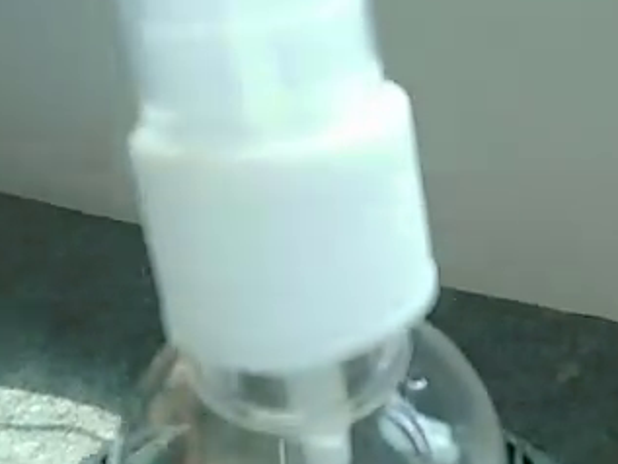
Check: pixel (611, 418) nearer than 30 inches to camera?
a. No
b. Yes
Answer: b.
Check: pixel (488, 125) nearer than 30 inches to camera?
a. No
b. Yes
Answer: b.
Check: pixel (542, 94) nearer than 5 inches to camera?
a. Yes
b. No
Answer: b.
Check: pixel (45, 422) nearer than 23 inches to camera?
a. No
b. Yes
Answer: b.
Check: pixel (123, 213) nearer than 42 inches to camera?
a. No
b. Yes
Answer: b.
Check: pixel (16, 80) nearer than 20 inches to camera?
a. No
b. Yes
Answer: b.
